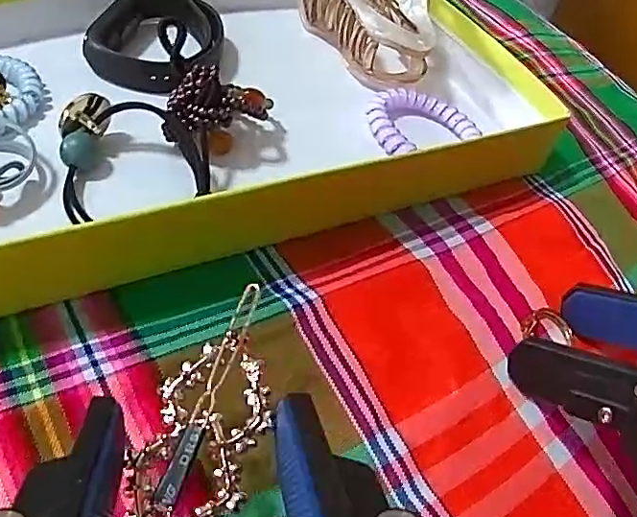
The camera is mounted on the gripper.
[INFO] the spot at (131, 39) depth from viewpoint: 24.1 centimetres
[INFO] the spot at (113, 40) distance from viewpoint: 22.1 centimetres
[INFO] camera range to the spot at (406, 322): 18.1 centimetres
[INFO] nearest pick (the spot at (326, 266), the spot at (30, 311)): The spot at (30, 311)
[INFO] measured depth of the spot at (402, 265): 19.5 centimetres
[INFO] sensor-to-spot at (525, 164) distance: 23.9 centimetres
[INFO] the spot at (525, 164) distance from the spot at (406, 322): 10.3 centimetres
